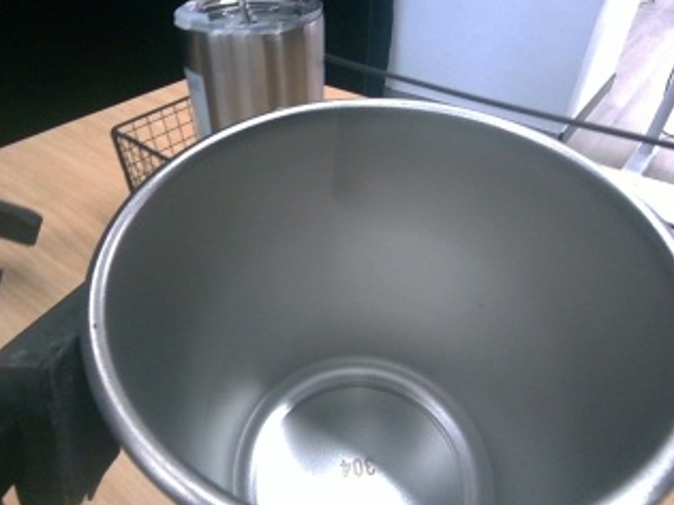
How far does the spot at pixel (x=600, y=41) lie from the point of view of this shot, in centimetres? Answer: About 172.8 centimetres from the camera.
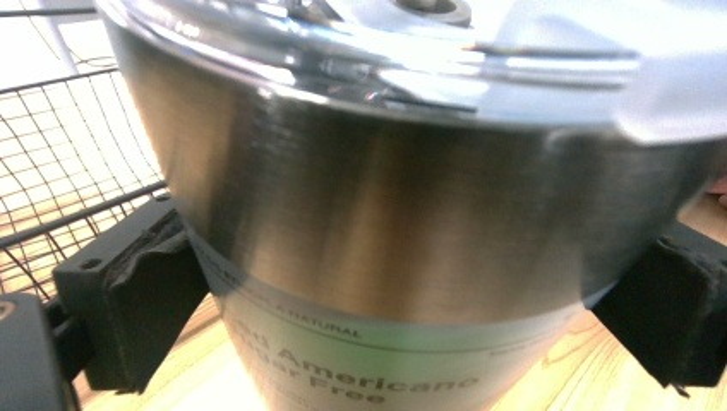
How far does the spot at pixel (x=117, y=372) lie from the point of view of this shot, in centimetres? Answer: About 6.4 centimetres from the camera.
